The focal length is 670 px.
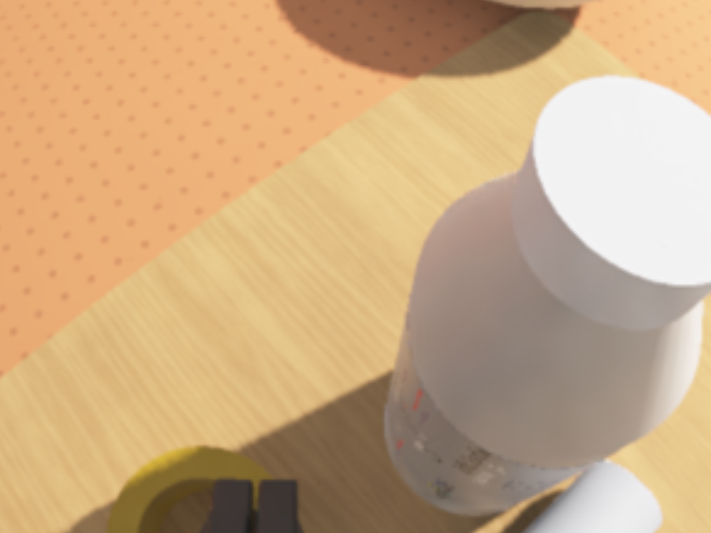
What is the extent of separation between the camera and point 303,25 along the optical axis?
256 mm

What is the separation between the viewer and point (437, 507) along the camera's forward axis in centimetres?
17.1

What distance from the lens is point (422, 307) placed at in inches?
4.09

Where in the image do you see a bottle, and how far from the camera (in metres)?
[568,298], 0.079 metres

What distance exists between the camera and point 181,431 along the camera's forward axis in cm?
18.0

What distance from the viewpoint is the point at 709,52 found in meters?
0.260
